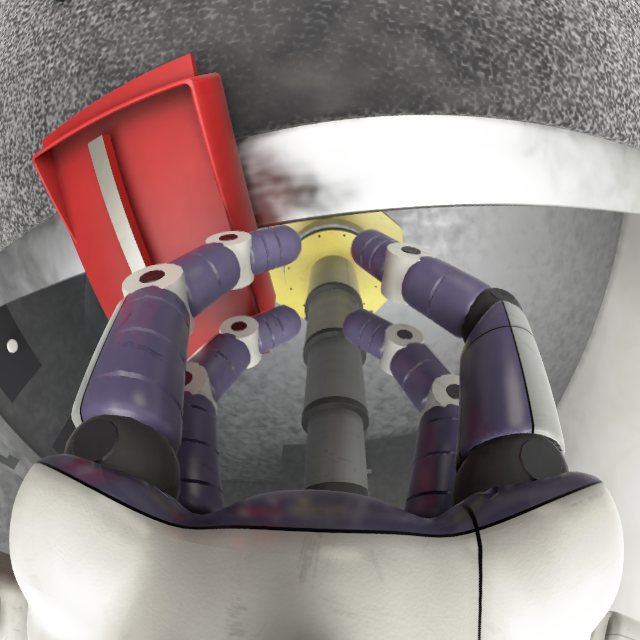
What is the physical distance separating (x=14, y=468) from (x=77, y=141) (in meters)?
1.494

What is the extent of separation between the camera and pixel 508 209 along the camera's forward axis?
1.021m

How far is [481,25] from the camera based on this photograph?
0.394 feet

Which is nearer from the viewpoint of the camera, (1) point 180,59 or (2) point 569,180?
(1) point 180,59

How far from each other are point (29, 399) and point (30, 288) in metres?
1.038

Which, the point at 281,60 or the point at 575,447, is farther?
the point at 575,447

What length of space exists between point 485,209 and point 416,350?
1157 millimetres

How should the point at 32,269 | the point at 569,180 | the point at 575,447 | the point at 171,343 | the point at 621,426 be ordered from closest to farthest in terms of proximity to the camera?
the point at 171,343, the point at 569,180, the point at 32,269, the point at 621,426, the point at 575,447

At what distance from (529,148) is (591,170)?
3.50 inches

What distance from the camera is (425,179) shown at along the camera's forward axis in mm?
217

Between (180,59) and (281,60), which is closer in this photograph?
(180,59)

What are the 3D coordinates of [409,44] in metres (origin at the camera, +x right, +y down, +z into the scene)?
(0.062, -0.192, 0.139)

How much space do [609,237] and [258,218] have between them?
5.886 ft

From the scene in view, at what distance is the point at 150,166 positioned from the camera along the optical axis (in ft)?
0.499

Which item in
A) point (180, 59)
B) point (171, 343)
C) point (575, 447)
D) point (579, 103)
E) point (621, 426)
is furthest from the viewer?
point (575, 447)

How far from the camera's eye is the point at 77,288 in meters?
1.174

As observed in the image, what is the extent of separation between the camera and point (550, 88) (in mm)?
138

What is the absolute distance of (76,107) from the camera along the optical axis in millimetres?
153

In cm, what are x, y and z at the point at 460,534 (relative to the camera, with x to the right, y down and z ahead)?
(2.4, 3.6, 3.8)

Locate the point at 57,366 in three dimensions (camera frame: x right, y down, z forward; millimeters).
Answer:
(-1214, 215, 1000)

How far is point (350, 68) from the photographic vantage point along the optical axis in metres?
0.154

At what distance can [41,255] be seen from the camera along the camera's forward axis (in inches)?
10.04

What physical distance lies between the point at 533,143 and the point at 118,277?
1.210 feet
